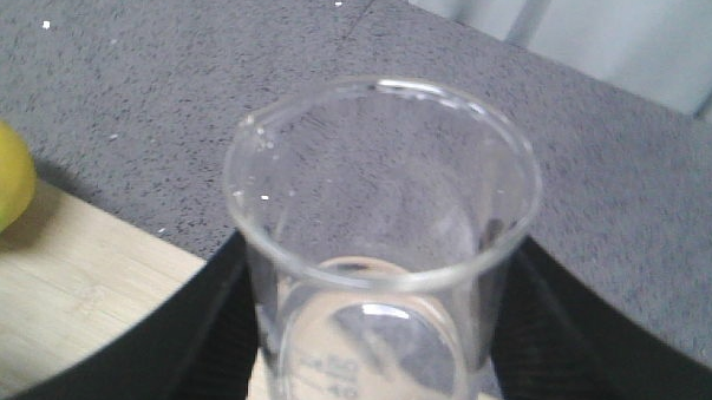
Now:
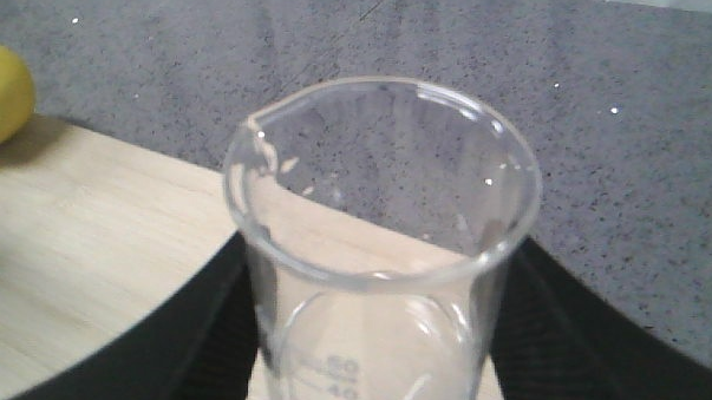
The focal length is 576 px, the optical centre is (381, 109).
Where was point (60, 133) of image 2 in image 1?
[56, 207]
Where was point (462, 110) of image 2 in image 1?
moved
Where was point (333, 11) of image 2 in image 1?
[308, 31]
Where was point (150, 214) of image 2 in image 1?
hidden
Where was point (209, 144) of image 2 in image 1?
[207, 216]
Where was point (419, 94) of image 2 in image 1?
moved
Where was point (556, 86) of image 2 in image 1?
hidden
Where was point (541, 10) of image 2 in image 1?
[501, 65]
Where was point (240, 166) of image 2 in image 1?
moved
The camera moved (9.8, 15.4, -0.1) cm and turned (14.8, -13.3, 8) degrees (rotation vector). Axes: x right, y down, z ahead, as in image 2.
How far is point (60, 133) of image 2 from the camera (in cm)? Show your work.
Match in image 1: (56, 207)
Lens distortion: small
Without the rotation = (56, 207) rotated by (-14.8, 13.3, -8) degrees = (221, 389)
Shift in y = 389 - 133 = 256 px
Pixels from centre = 389 - 109 = 280 px
Depth = (focal length × move down - pixels from centre × move ahead) / shift = (576 × 15.4 - 280 × (-0.1)) / 256 = (8870.4 - (-28)) / 256 = 8898.4 / 256 = 34.8 cm
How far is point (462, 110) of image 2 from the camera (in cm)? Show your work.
Match in image 1: it moved, so can't triangulate
Estimated depth ≈ 10.2 cm
